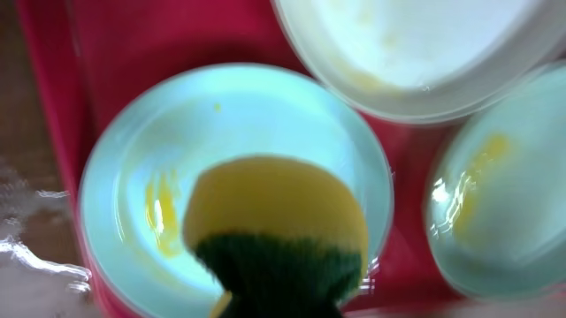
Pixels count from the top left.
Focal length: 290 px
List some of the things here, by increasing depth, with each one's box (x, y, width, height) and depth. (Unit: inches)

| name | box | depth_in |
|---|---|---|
| red tray | [17, 0, 444, 317] | 6.1 |
| light blue plate | [80, 64, 313, 254] | 6.8 |
| white bowl | [274, 0, 292, 125] | 7.0 |

